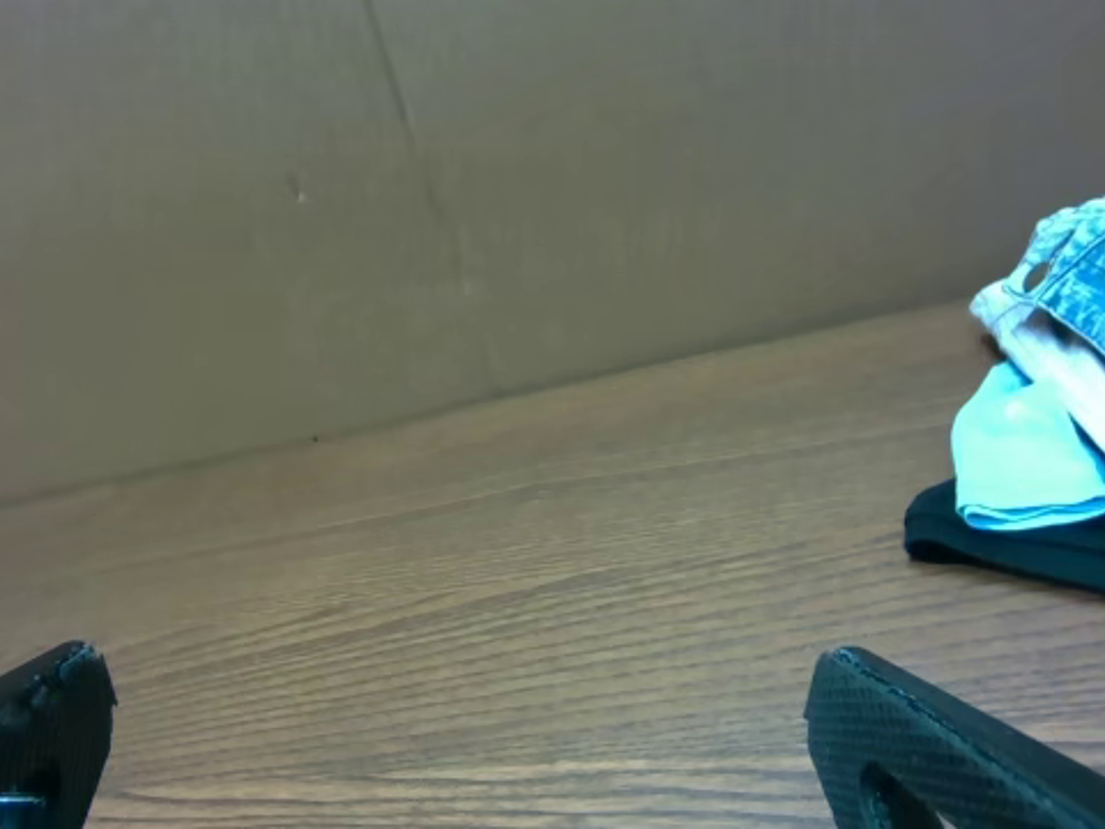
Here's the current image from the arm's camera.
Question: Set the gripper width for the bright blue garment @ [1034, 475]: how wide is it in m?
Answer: roughly 0.067 meters

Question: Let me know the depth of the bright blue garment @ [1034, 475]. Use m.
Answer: roughly 0.320 meters

